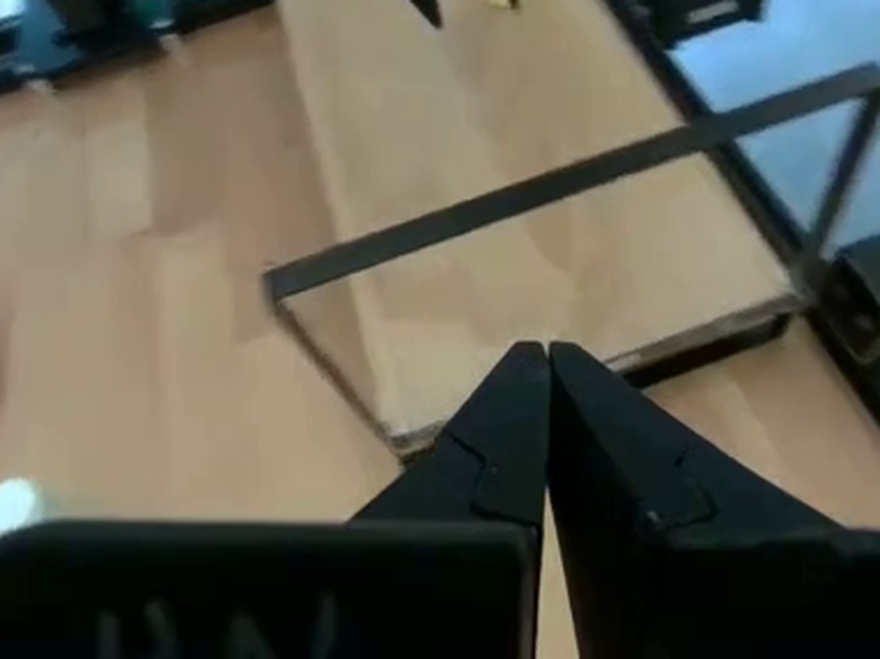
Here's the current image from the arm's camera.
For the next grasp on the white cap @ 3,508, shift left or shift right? Left, as far as I can tell.
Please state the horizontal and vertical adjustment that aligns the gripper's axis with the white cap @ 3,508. Move 22 cm left and 16 cm down.
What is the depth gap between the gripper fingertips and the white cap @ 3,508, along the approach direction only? Approximately 16 cm.
